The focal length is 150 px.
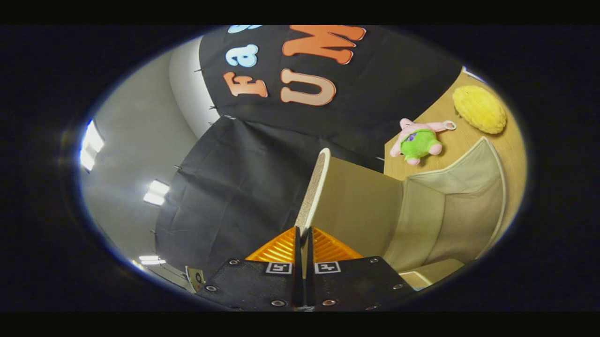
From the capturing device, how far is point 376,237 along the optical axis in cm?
18.3

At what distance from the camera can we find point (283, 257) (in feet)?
0.29

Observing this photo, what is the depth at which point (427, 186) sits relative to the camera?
0.723 feet

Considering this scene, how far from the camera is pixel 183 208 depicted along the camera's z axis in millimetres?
745

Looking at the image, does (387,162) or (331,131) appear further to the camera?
(331,131)

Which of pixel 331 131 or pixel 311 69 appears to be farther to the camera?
pixel 331 131

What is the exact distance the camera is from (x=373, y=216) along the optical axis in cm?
18.9

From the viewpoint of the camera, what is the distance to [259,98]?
0.83 m

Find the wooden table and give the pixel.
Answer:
(445, 112)

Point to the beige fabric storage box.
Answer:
(450, 220)

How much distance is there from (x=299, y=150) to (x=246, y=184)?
0.43 m

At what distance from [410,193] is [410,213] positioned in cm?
4.0

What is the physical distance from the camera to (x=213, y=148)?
0.94 meters

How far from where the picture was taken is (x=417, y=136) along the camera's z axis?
0.33m

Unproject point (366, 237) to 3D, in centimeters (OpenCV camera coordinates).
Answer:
(8.2, 9.7, 17.8)

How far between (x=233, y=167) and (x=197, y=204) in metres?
0.37

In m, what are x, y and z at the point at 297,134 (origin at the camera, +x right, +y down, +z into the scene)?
(-0.054, -0.324, 1.034)

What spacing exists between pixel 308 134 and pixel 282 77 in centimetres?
47.2

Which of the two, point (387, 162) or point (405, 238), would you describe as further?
point (387, 162)
